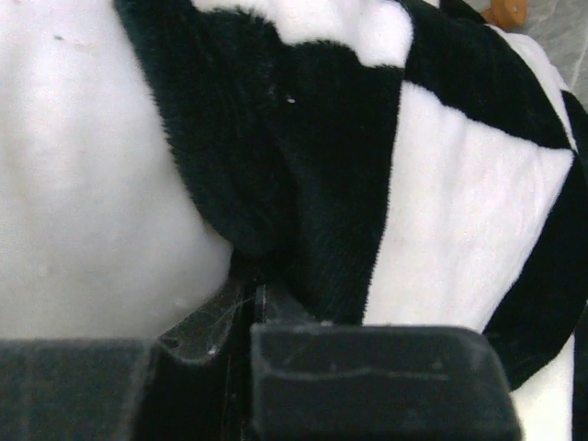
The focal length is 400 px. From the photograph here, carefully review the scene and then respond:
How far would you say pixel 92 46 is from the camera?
0.104 m

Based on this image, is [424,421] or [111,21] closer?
[424,421]

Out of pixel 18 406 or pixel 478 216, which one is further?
pixel 478 216

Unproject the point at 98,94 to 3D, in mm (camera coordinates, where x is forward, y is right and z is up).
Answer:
(105, -53, 34)

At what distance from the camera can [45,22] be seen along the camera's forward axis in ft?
0.329

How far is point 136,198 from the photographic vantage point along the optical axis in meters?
0.113

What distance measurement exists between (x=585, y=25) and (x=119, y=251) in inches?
13.64

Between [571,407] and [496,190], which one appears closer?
[496,190]

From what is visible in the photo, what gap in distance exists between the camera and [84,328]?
0.116m

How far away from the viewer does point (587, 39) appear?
0.289 m

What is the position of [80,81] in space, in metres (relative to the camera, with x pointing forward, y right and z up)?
(0.103, -0.057, 0.037)

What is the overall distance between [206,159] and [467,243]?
0.118 m

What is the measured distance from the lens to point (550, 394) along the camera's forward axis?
0.256 meters

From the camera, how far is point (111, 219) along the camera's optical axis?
0.111m

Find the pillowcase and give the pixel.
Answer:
(449, 203)

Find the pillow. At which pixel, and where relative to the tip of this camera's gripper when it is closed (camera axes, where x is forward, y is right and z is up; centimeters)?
(18, 165), offset (-4.7, -6.1, 3.2)

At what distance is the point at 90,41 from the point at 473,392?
0.384 feet

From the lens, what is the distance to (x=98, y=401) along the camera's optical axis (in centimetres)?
3.0
